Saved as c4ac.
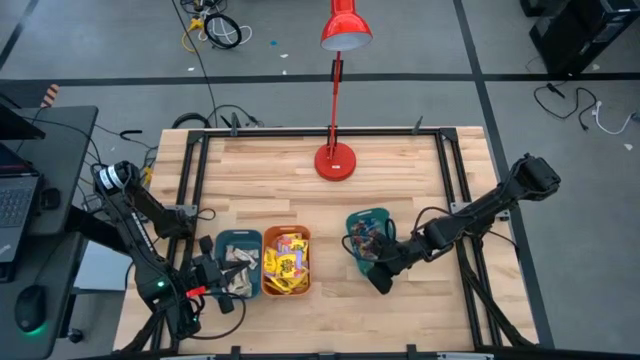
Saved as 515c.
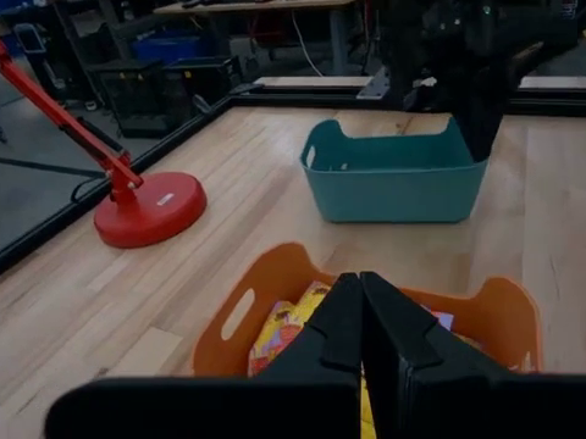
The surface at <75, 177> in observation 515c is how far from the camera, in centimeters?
Roughly 273.9 cm.
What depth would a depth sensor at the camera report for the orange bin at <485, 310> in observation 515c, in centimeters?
It's about 27.6 cm away.
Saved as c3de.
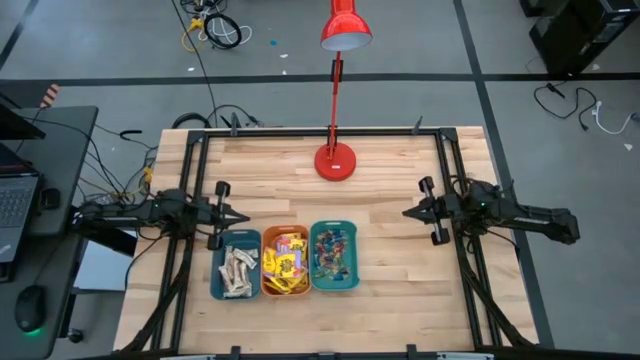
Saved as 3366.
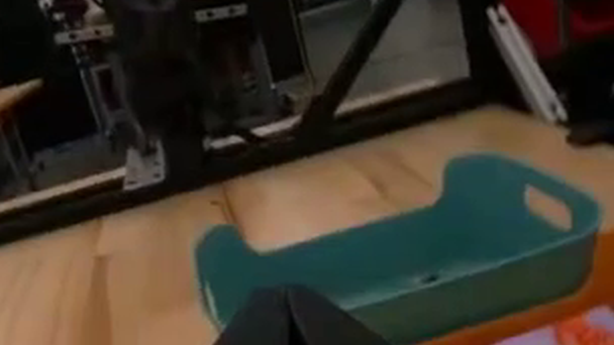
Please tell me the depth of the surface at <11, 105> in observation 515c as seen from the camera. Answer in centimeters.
About 408.7 cm from the camera.
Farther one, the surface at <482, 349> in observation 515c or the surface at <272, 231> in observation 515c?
I think the surface at <272, 231> in observation 515c.
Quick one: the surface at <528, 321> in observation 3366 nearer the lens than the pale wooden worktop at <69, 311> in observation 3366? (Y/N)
Y
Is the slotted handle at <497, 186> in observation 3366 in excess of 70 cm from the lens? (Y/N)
N
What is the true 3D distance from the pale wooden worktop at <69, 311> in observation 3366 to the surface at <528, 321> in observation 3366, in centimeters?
approx 37.0 cm
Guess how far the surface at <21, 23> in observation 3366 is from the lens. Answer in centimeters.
It's about 346.4 cm away.
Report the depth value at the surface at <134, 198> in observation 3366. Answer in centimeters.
Somewhere near 74.1 cm.
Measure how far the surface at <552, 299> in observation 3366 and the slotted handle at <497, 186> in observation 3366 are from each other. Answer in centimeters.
Estimated: 11.8 cm.
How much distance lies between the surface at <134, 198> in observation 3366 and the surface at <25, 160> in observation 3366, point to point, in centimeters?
Somewhere around 285.2 cm.
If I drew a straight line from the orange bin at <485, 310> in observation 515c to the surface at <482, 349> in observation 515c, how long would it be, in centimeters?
Estimated: 3.1 cm.
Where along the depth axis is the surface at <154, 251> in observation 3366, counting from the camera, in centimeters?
Approximately 60.7 cm.
